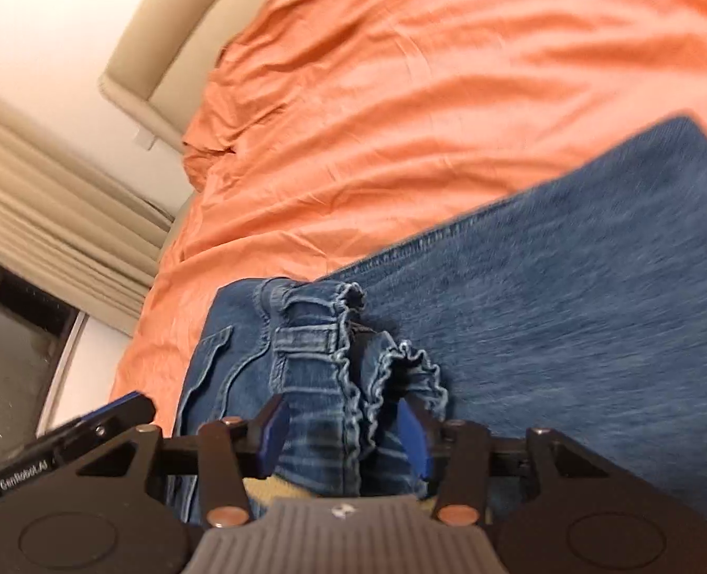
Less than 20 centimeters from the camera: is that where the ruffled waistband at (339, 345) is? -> Yes
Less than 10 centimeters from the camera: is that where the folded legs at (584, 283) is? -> No
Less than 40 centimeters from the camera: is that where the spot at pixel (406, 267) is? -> Yes
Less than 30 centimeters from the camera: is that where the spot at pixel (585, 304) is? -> Yes
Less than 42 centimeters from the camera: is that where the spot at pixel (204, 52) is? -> No
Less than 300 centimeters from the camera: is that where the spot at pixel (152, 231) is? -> Yes
